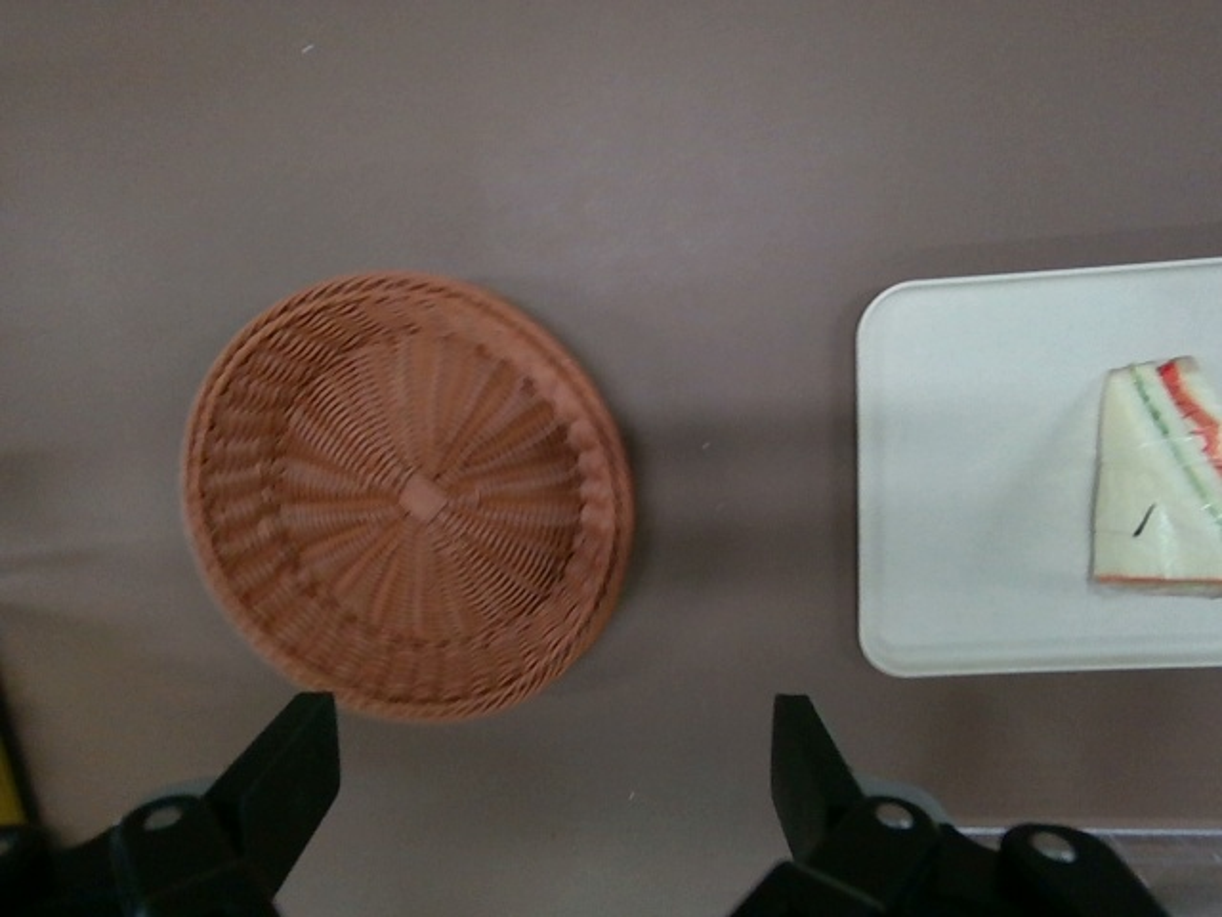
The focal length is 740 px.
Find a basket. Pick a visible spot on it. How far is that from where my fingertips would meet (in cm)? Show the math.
Where the fingertips would meet: pixel (561, 705), depth ≈ 16.3 cm
Basket: pixel (409, 482), depth ≈ 50.6 cm
Ahead = object depth - fingertip depth = 50.6 - 16.3 = 34.3 cm
Right of the fingertips ≈ -12.9 cm
Down from the fingertips ≈ -4.3 cm
Straight-line distance = sqrt(ahead^2 + right^2 + down^2) = sqrt(34.3^2 + (-12.9)^2 + (-4.3)^2) = 36.9 cm
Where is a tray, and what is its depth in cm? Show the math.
Position in the image: (982, 371)
Edge pixels: (1039, 273), (1042, 669)
Size in pixels = sqrt((1042 - 1039)^2 + (669 - 273)^2) = 396 px
Physical size ≈ 26.5 cm
Depth = focal length * physical size / size in pixels = 740 * 26.5 / 396 = 49.5 cm
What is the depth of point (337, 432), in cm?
50.4
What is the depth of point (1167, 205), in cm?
44.0
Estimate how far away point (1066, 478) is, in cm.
47.8
